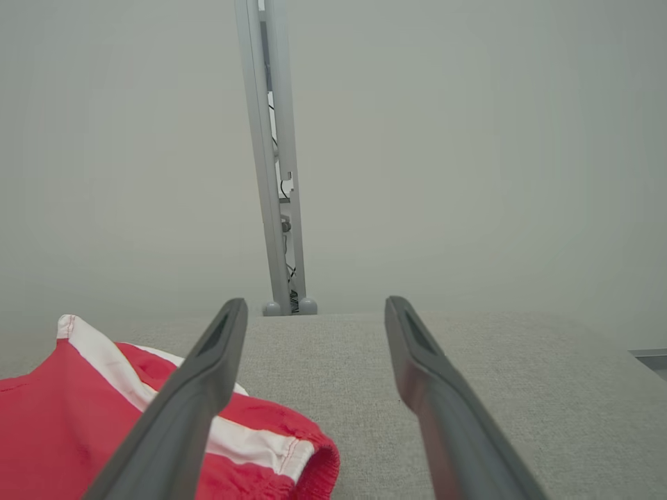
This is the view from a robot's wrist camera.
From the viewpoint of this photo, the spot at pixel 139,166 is 24 in away.
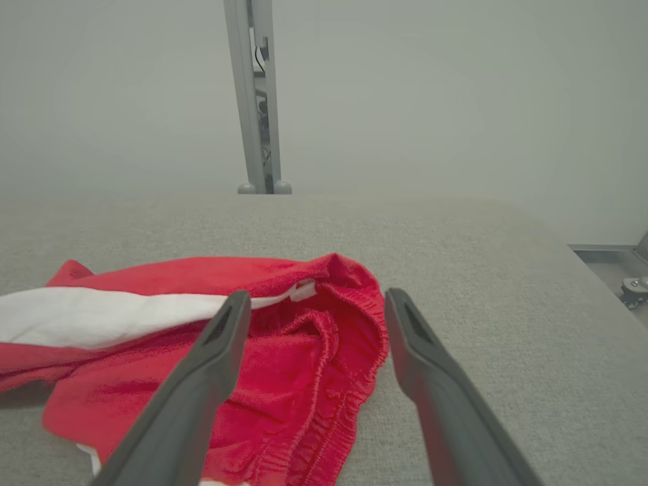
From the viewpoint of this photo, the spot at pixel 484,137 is 27 in away.
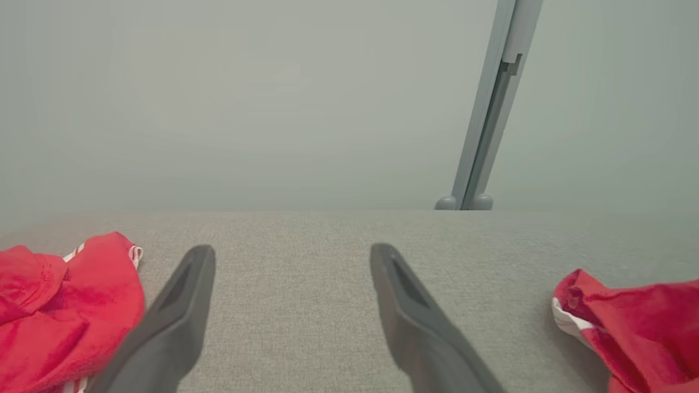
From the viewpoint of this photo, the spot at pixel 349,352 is 11 in away.
